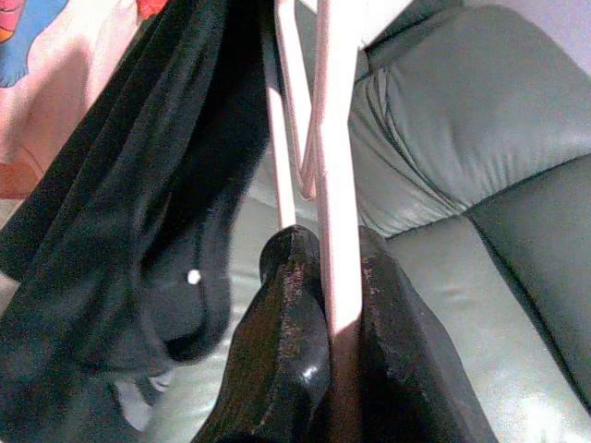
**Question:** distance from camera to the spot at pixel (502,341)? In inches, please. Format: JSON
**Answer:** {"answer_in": 26.8}

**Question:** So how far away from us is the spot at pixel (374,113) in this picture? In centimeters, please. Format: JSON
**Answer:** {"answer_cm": 96.8}

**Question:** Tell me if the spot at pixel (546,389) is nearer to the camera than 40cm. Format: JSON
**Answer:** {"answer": false}

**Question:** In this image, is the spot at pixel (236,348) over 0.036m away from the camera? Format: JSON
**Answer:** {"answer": true}

